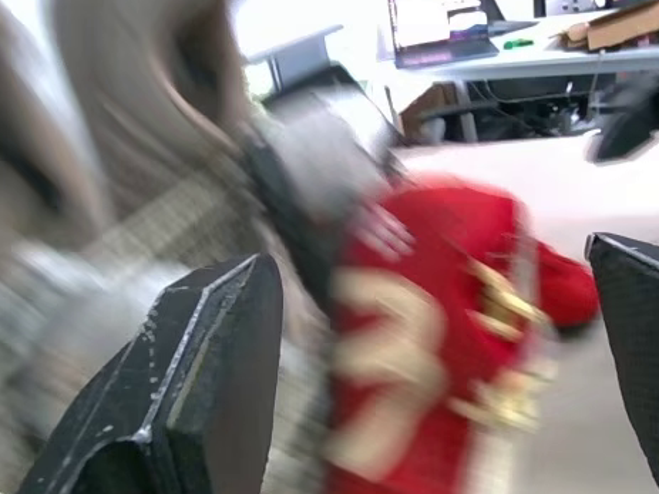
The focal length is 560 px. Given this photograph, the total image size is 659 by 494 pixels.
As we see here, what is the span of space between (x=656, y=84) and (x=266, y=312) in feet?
0.956

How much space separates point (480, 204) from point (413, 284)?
0.037m

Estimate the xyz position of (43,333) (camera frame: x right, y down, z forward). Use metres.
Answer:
(-0.080, 0.024, 0.163)

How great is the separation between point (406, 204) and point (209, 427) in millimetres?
139

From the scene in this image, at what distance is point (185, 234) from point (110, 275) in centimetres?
8.1

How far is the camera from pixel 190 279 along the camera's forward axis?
82 mm

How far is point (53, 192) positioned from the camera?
0.631ft

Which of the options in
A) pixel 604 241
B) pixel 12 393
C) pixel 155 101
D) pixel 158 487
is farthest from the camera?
pixel 155 101

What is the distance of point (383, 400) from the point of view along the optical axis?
187 millimetres

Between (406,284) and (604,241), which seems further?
(406,284)

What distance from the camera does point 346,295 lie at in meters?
0.191

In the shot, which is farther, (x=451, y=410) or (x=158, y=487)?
(x=451, y=410)

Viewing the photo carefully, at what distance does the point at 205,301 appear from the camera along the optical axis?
2.95 inches

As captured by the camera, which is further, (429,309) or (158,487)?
(429,309)

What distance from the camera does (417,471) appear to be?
0.615 ft

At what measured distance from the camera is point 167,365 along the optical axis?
0.214 feet

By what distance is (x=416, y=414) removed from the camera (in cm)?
18.7

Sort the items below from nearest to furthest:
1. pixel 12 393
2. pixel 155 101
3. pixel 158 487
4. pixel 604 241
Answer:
pixel 158 487, pixel 604 241, pixel 12 393, pixel 155 101

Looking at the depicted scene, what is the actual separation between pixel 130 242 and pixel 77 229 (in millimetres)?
29

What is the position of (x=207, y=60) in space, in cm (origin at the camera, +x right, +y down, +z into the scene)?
(-5.9, -9.1, 27.3)

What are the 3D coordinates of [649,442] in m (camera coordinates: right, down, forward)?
(0.046, 0.028, 0.078)

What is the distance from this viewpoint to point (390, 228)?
0.190m

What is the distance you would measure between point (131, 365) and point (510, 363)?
0.149 metres
